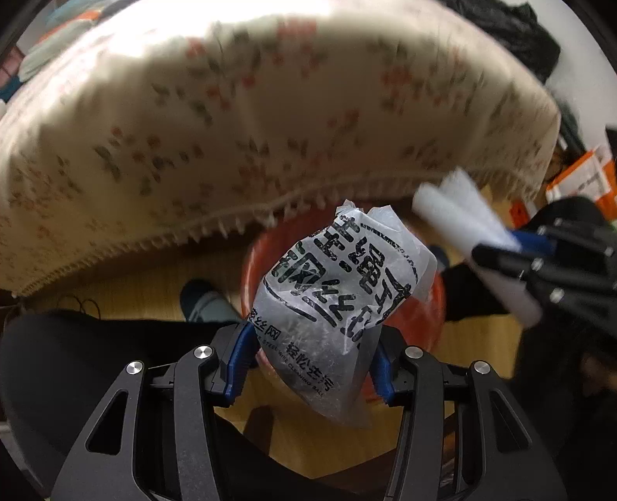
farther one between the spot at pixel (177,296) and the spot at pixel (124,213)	The spot at pixel (177,296).
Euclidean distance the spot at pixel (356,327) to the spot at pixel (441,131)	25.3 cm.
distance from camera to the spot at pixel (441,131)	21.6 cm.
